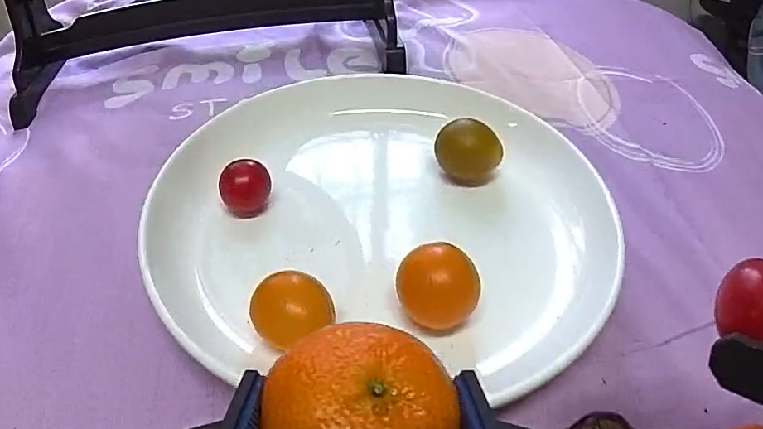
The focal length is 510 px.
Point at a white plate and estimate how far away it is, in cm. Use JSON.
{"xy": [362, 190], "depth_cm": 30.4}
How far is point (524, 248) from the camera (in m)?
0.274
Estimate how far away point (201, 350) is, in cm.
19.7
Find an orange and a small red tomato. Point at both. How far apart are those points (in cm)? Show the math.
Orange: pixel (362, 418), depth ≈ 9.5 cm
Small red tomato: pixel (758, 299), depth ≈ 10.6 cm
Difference across the image ≈ 10.9 cm
Depth difference = 10.6 - 9.5 = 1.1 cm
Total distance = sqrt(difference across the image^2 + depth difference^2) = sqrt(10.9^2 + 1.1^2) = 11.0 cm
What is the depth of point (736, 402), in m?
0.213
